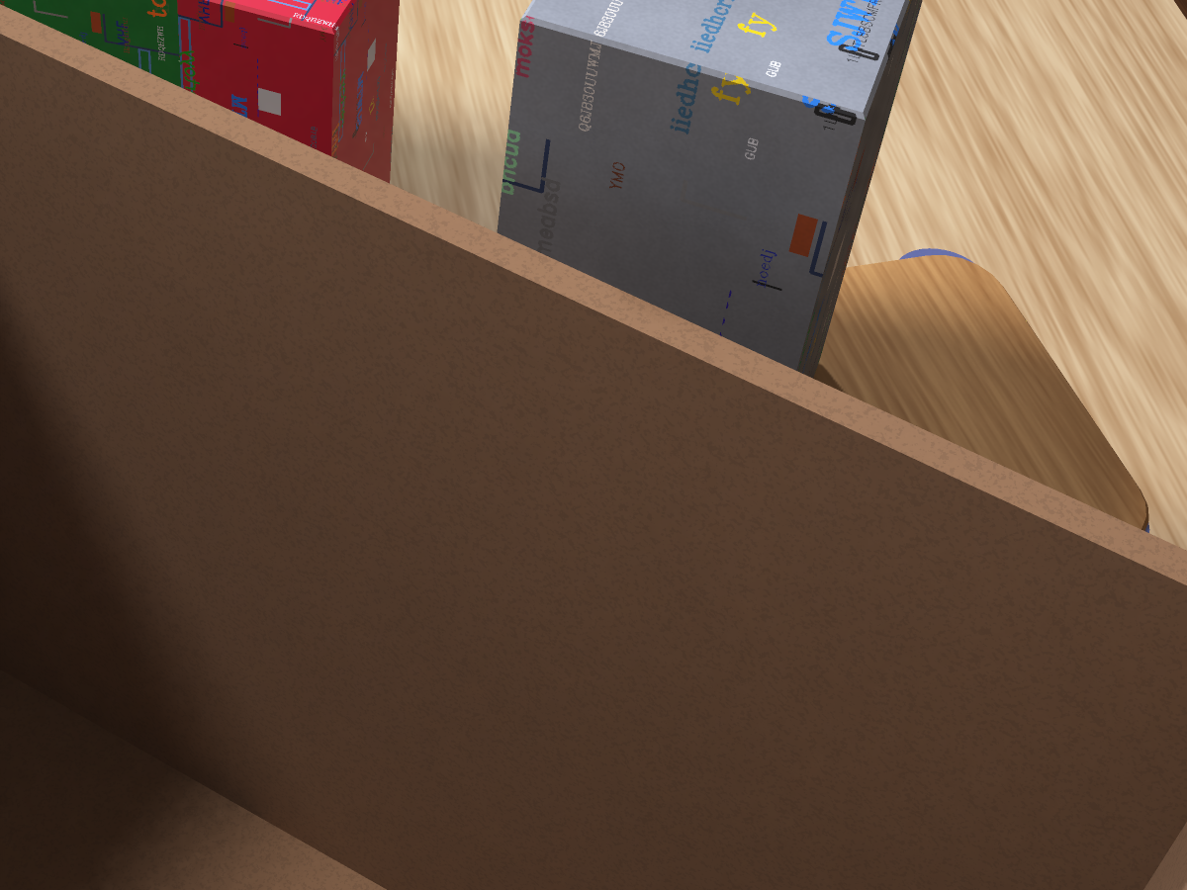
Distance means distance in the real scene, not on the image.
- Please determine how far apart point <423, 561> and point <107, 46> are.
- around 259 mm
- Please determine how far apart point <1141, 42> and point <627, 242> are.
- around 498 mm
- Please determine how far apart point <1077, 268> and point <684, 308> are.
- around 357 mm
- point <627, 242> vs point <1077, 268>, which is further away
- point <1077, 268>
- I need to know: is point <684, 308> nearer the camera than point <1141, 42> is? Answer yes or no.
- yes
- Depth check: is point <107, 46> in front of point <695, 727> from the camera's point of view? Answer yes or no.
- no
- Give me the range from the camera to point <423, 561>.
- around 391 mm
